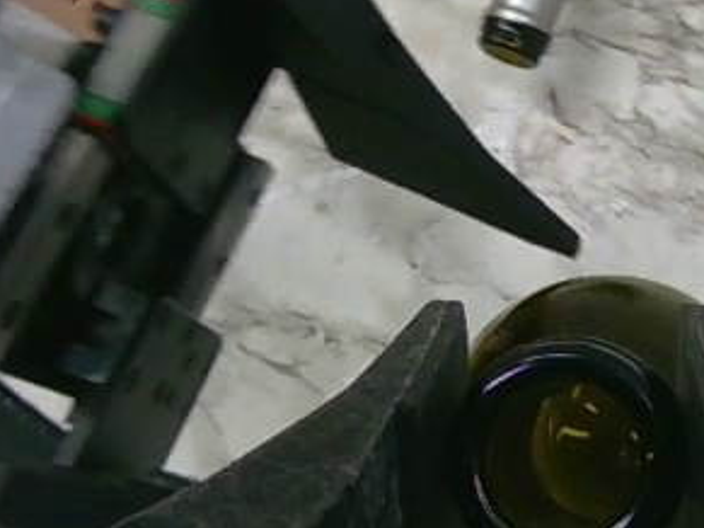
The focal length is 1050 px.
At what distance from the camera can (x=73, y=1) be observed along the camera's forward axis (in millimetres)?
514

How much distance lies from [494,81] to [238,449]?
0.20 metres

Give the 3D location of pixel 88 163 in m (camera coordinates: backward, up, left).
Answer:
(-0.215, 0.019, 0.048)

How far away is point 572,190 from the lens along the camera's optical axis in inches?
17.48

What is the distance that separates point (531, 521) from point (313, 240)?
0.36 metres

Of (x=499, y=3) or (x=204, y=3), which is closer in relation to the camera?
(x=204, y=3)

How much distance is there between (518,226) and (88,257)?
105mm

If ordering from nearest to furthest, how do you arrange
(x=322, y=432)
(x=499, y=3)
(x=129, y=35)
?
(x=322, y=432) < (x=129, y=35) < (x=499, y=3)

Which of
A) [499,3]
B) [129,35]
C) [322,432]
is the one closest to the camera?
[322,432]

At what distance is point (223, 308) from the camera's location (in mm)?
504

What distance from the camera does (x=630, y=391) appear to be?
0.13 m

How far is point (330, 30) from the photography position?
232mm

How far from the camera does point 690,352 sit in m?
0.12

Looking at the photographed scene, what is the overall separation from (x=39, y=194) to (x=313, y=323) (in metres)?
0.28

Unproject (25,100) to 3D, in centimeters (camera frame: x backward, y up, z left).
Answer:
(-16.6, 2.4, 4.6)

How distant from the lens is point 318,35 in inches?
9.04

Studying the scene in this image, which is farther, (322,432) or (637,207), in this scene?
(637,207)

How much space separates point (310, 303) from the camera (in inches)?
19.16

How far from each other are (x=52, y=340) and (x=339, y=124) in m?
0.08

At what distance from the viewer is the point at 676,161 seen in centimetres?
42.7

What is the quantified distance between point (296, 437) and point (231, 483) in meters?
0.01

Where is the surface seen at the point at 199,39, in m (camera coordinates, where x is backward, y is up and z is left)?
(-0.223, 0.045, 0.029)
